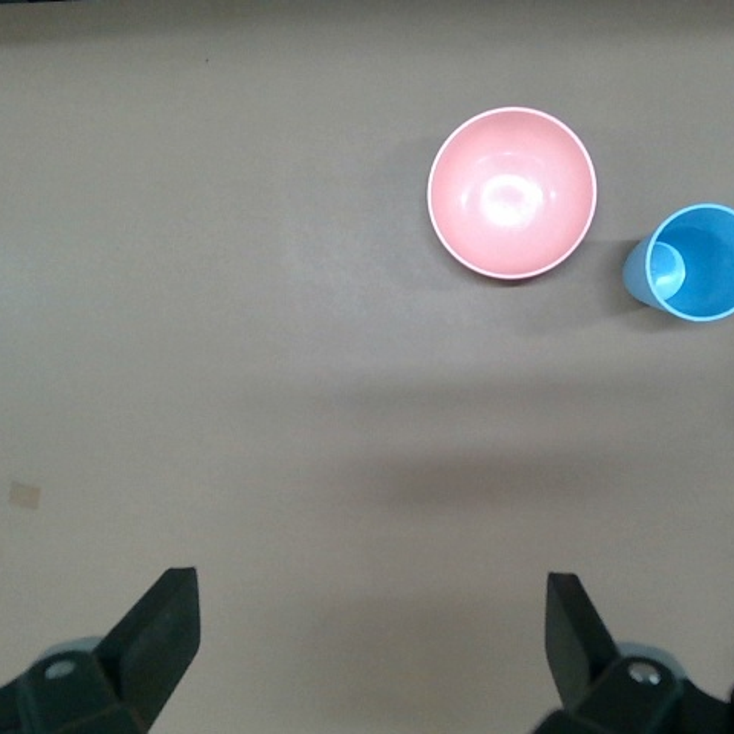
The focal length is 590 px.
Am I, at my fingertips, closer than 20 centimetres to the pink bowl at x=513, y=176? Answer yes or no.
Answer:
no
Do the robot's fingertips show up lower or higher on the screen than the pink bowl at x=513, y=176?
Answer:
lower
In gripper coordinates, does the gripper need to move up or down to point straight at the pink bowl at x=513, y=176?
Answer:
up
